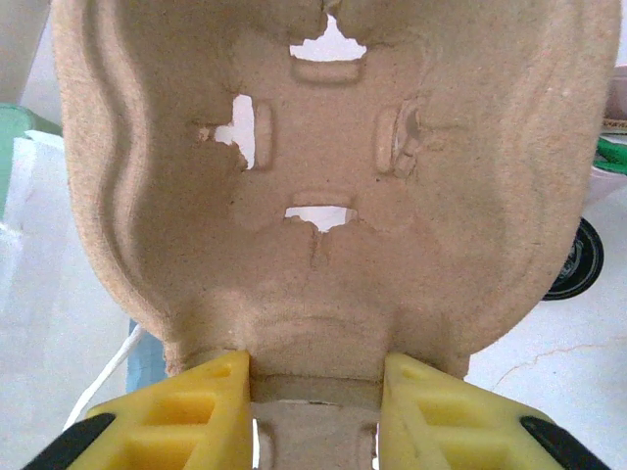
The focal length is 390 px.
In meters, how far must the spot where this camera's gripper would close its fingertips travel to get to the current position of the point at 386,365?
0.019

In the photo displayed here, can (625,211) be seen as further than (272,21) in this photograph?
Yes

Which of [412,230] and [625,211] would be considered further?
[625,211]

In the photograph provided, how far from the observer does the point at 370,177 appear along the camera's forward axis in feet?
0.378

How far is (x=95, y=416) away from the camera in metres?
0.063

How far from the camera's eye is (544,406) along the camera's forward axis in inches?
15.19

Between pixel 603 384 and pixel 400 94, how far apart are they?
1.378ft

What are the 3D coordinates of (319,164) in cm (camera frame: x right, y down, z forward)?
(0.2, -2.1, 11.5)

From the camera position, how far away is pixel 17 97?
2.194ft

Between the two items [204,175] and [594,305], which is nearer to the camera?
[204,175]

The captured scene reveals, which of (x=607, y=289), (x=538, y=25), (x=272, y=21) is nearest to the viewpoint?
(x=538, y=25)

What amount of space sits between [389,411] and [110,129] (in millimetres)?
75

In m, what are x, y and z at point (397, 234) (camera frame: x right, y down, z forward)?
(0.024, 0.000, 0.109)

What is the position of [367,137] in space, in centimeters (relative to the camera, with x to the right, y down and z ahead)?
(1.6, -2.8, 11.2)

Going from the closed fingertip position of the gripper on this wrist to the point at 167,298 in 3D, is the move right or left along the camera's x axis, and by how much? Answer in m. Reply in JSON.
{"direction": "left", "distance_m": 0.035}

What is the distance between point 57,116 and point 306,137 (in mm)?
680

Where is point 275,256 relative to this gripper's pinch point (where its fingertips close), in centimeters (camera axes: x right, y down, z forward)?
(-1.1, -2.8, 1.0)

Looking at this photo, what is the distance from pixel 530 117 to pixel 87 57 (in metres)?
0.084

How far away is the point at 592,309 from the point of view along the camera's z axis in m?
0.387

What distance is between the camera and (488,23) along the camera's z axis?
0.262 ft

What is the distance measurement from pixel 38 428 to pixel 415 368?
2.163ft

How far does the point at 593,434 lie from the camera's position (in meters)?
0.372

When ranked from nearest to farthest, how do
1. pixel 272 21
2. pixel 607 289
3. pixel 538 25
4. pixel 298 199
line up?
pixel 538 25 < pixel 272 21 < pixel 298 199 < pixel 607 289

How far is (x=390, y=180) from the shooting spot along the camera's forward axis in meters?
0.115

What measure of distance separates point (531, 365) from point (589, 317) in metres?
0.075

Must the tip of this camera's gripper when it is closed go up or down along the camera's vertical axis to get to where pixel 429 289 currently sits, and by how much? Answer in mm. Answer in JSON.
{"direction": "up", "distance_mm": 20}

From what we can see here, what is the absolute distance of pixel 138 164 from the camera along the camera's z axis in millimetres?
79
